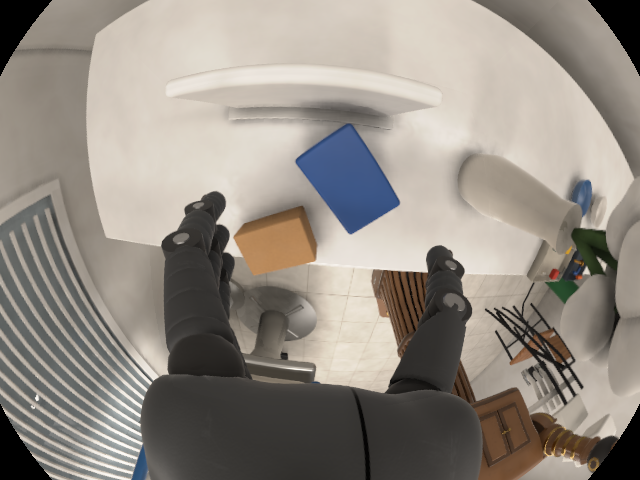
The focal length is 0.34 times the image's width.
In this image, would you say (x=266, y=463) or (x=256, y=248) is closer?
(x=266, y=463)

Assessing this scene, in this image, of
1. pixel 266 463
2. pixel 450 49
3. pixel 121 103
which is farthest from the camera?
pixel 121 103

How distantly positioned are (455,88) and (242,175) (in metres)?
0.43

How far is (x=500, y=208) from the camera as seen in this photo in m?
0.25

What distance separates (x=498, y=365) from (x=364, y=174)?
4072 mm

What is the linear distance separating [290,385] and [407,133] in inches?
15.52

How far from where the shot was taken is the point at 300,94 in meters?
0.19

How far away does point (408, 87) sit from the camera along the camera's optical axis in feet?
0.44

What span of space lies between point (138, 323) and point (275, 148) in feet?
5.46

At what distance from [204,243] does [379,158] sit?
13.45 inches

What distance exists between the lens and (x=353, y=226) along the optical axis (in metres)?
0.27

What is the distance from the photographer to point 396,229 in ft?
1.36

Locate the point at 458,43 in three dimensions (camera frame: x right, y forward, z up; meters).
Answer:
(0.260, 0.224, 0.369)

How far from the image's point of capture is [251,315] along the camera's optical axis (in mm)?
1739

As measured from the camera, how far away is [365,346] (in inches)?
78.55

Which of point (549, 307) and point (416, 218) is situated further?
point (549, 307)

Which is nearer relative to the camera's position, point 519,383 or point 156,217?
point 156,217

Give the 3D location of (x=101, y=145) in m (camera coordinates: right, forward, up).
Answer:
(-0.572, 0.318, 0.247)

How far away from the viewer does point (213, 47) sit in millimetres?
249

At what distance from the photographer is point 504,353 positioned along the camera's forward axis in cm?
220.4

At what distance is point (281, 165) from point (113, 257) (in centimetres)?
136.0

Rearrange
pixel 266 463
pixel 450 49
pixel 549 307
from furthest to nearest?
pixel 549 307 > pixel 450 49 > pixel 266 463

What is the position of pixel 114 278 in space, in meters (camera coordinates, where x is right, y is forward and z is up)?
(-1.301, 0.917, -0.244)
